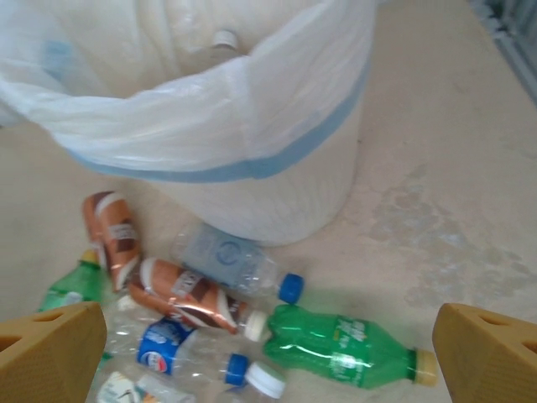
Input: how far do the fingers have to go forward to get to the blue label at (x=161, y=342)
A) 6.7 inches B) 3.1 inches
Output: A
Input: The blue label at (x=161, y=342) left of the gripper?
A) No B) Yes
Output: B
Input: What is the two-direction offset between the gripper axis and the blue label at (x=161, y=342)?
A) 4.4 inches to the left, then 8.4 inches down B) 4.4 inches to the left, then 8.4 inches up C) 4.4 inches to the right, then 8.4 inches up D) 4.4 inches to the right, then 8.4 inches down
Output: A
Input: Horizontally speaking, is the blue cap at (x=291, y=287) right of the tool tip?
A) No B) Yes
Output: B
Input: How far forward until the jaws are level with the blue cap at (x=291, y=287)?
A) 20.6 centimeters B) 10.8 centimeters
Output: A
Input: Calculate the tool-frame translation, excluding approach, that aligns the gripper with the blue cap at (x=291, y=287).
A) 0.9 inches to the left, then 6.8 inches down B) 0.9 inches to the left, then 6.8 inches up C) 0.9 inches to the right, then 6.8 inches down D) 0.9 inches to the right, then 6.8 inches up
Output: C
